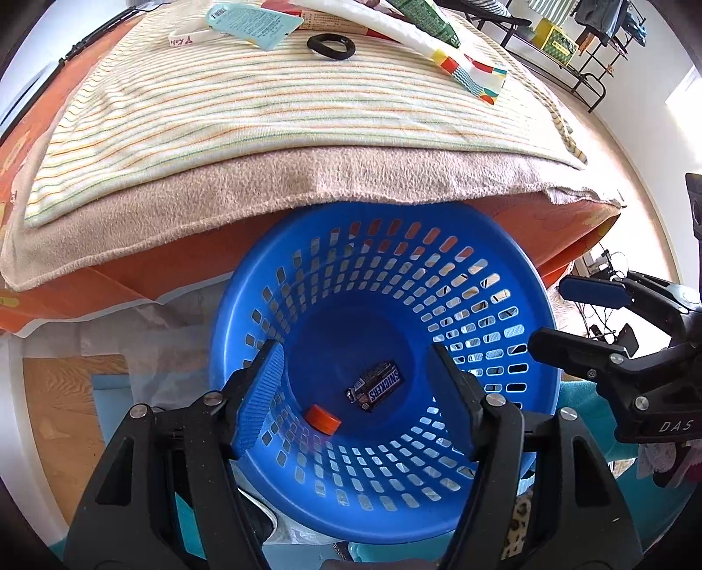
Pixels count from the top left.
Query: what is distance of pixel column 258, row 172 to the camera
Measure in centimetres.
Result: About 10.6 cm from the camera.
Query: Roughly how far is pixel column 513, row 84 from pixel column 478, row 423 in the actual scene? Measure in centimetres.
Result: About 33.5 cm, straight-line.
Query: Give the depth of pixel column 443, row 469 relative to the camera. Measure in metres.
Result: Estimated at 0.183 m.
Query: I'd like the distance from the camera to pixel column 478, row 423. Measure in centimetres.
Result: Roughly 6.2 cm.
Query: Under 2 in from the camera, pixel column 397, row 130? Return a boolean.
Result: False
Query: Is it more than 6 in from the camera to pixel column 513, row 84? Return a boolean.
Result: True
